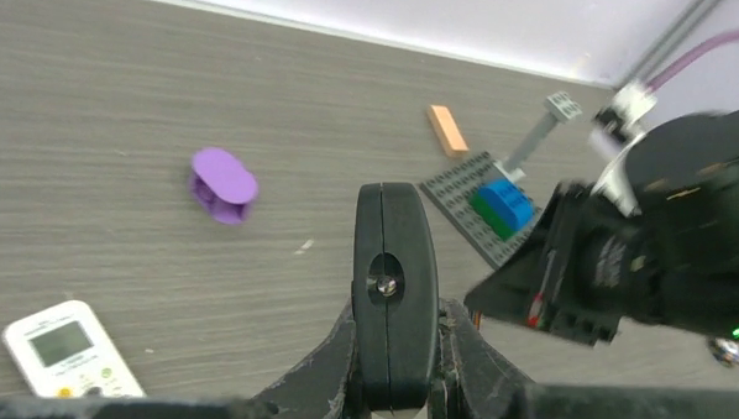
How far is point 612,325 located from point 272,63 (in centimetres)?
47.4

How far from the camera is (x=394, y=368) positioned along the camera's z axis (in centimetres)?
8.0

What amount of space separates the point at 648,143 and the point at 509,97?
22.99 inches

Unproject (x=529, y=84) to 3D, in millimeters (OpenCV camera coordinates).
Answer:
(257, -199, 844)

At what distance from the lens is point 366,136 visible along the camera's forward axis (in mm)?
624

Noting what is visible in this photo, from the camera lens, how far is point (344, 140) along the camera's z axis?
60.6cm

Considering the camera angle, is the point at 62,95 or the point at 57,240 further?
the point at 62,95

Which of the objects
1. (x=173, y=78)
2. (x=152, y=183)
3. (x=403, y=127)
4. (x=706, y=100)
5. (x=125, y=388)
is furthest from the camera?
(x=706, y=100)

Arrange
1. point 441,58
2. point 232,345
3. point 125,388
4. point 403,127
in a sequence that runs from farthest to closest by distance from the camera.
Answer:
1. point 441,58
2. point 403,127
3. point 232,345
4. point 125,388

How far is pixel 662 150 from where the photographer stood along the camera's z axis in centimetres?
23.0

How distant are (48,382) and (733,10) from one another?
1.019m

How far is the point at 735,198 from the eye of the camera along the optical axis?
20.6cm

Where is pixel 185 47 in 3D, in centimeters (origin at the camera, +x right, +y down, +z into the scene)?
(-19.4, -17.2, 60.0)

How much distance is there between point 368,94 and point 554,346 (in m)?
0.370

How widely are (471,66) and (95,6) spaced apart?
0.486 metres

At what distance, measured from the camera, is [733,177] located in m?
0.203

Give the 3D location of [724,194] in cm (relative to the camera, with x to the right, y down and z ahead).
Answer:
(14.5, -0.6, 20.4)

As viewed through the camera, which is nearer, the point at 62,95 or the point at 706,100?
the point at 62,95

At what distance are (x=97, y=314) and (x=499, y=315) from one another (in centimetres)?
28.9

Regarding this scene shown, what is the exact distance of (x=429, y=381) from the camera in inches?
3.19

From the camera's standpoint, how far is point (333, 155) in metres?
0.585

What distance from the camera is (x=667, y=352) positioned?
23.32 inches

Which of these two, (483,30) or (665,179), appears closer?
(665,179)
